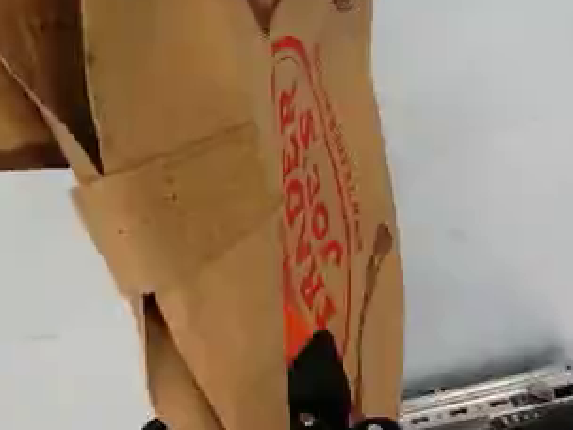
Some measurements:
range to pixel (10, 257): 24.0 inches
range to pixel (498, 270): 23.7 inches
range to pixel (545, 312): 24.5 inches
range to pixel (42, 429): 27.5 inches
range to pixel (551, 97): 21.4 inches
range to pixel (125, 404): 27.0 inches
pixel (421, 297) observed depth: 24.0 inches
